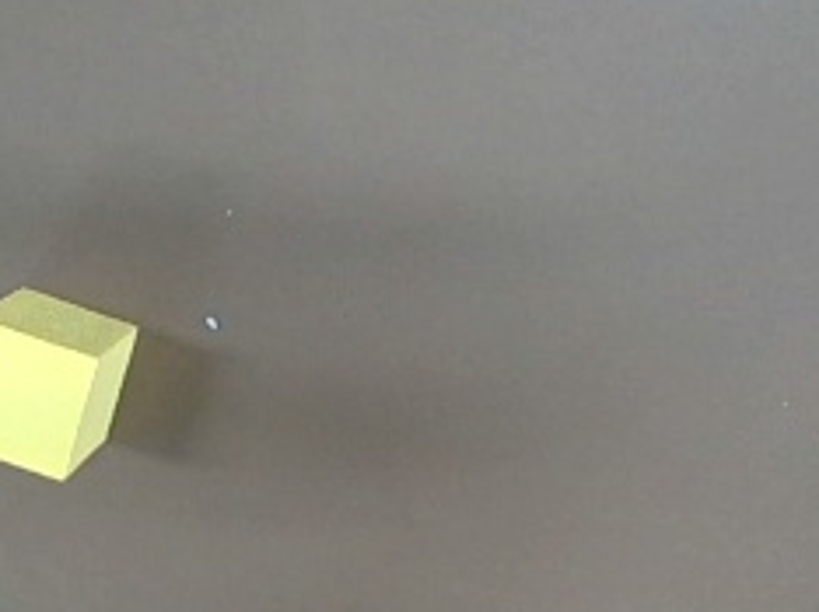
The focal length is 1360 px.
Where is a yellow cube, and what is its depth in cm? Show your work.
Location: (47, 365)
Opposite edges: (11, 464), (65, 301)
Size in the image = √((65 - 11)² + (464 - 301)²) = 172 px
True size ≈ 8.0 cm
Depth = focal length · true size / size in the image = 1360 · 8.0 / 172 = 63.3 cm
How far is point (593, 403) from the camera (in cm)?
66.0
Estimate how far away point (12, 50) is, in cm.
63.6
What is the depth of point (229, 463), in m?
0.673
